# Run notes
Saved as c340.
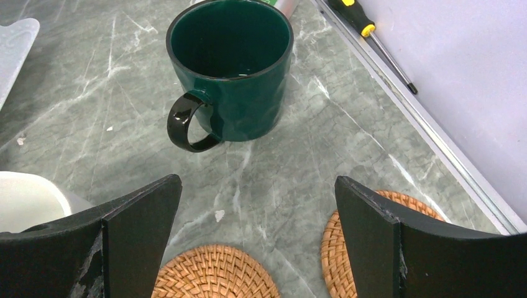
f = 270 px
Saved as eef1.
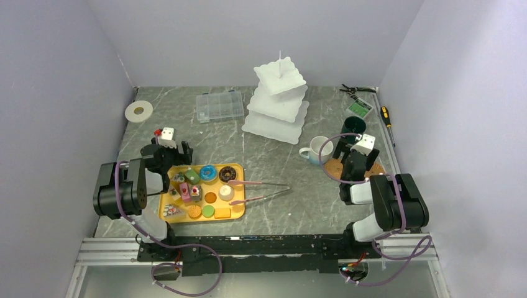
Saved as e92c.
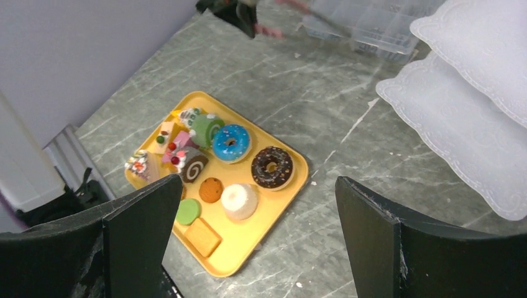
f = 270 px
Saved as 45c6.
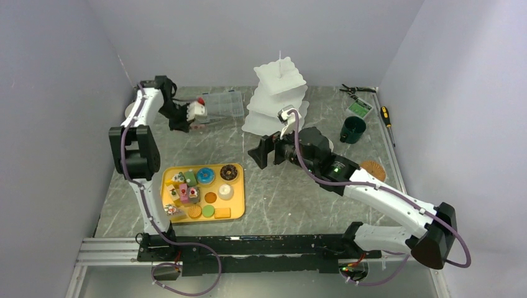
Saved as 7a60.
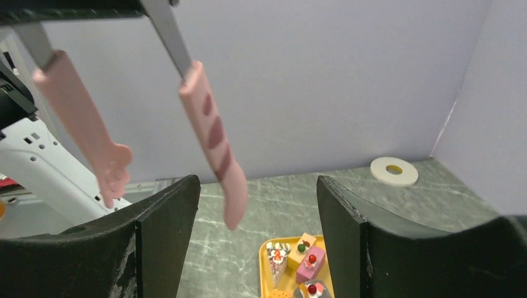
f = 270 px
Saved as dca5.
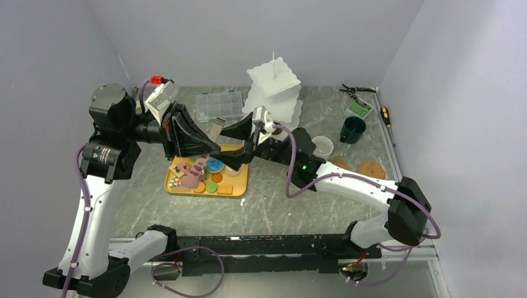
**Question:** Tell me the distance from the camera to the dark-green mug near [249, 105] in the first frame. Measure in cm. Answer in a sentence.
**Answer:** Looking through the camera, the dark-green mug near [249, 105] in the first frame is about 19.5 cm away.

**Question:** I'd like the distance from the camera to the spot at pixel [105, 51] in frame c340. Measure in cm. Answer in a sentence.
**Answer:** From the look of it, the spot at pixel [105, 51] in frame c340 is 29.8 cm from the camera.

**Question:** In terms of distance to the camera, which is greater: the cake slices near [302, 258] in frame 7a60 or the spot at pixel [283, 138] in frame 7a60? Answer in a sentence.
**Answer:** Between the cake slices near [302, 258] in frame 7a60 and the spot at pixel [283, 138] in frame 7a60, the one lying at greater depth is the spot at pixel [283, 138] in frame 7a60.

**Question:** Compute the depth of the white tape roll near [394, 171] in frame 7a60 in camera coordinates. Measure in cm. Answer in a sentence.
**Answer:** The depth of the white tape roll near [394, 171] in frame 7a60 is 73.6 cm.

